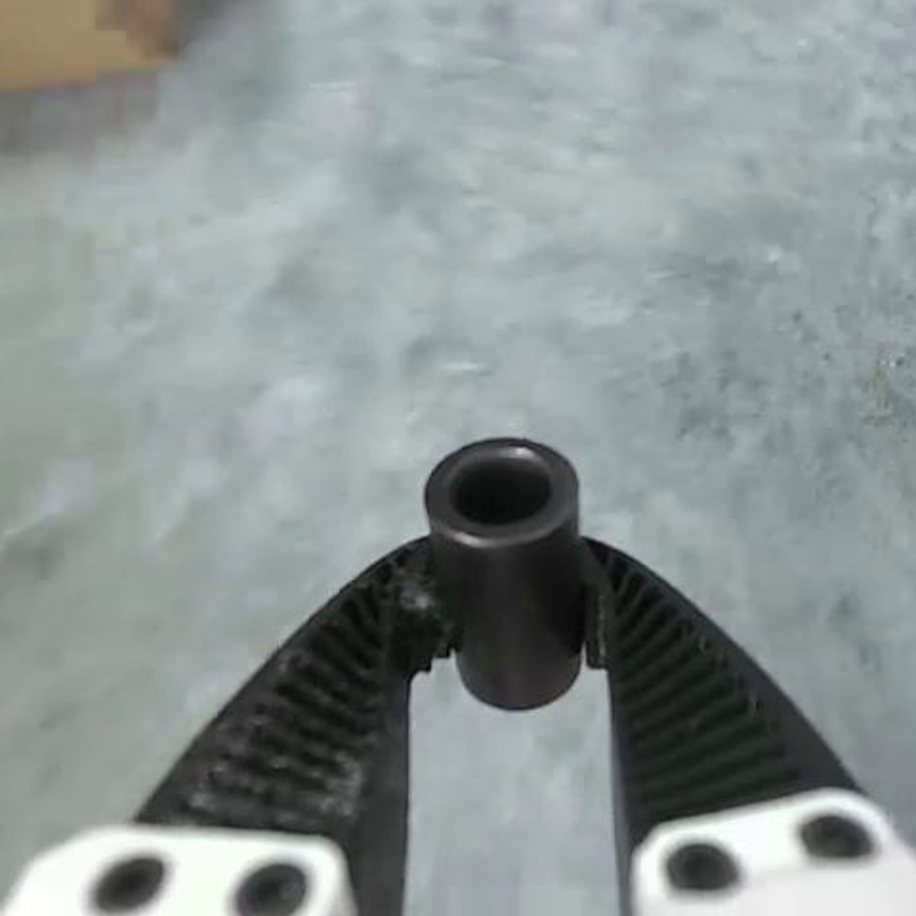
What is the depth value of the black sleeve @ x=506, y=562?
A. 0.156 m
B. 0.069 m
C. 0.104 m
C
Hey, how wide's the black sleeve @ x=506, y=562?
0.019 m
